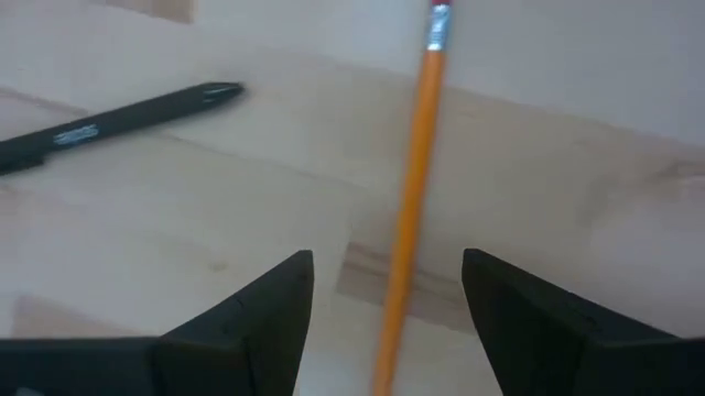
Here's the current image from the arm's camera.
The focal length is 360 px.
Distance (the spot at pixel (475, 318), the spot at pixel (232, 119)) (cm): 11.0
the spot at pixel (262, 321) depth (cm): 6.4
greater camera distance (the spot at pixel (475, 318), the spot at pixel (67, 210)): spot at pixel (67, 210)
distance the spot at pixel (262, 321) to the spot at pixel (69, 154) (cm): 14.6
camera depth of the spot at pixel (49, 121) (cm): 15.5
